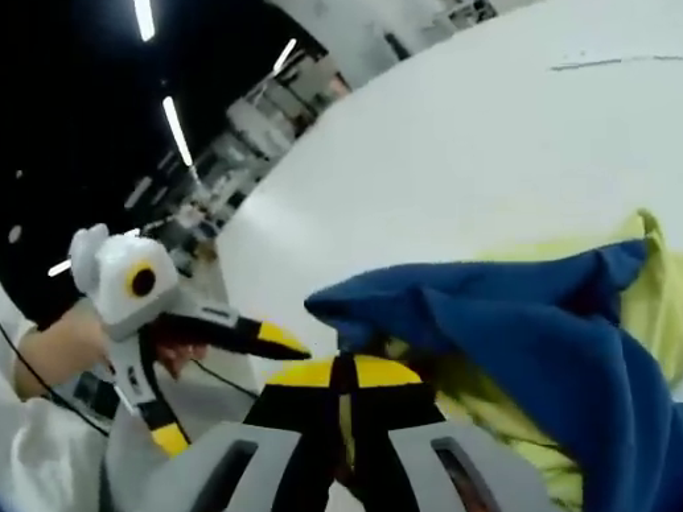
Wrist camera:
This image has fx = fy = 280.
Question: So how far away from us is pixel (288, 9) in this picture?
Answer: Roughly 2.37 m.

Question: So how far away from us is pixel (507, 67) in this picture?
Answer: Roughly 0.35 m.

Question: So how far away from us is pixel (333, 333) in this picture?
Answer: Roughly 0.29 m.

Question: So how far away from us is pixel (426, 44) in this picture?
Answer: Roughly 2.10 m.

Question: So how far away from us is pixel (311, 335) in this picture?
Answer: Roughly 0.31 m.

